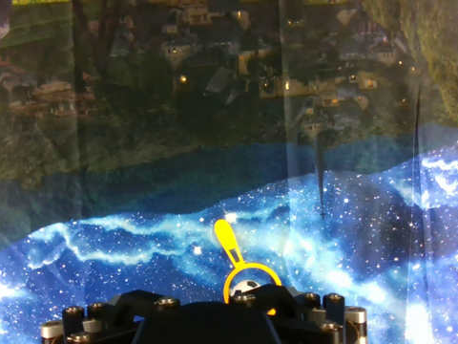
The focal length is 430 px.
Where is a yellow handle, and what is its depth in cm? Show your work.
Pixel: (222, 228)
Opposite edges: (218, 220), (241, 266)
Span in the image = √((241 - 218)² + (266 - 220)²) = 51 px
True span ≈ 5.3 cm
Distance = focal length × true span / span in the image = 430 × 5.3 / 51 = 44.7 cm
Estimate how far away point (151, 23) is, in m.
0.444
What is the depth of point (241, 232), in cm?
44.3
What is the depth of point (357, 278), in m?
0.442
